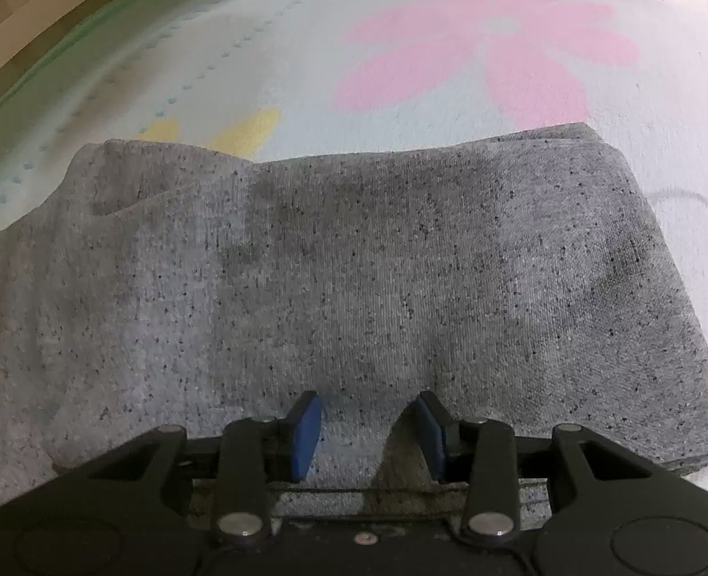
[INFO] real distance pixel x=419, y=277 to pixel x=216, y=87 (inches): 10.1
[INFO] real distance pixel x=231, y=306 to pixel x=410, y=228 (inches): 3.0
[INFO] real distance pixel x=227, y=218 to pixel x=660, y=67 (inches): 13.4
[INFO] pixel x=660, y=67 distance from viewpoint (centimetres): 24.5
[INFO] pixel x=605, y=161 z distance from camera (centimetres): 16.5
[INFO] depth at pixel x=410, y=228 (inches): 6.4
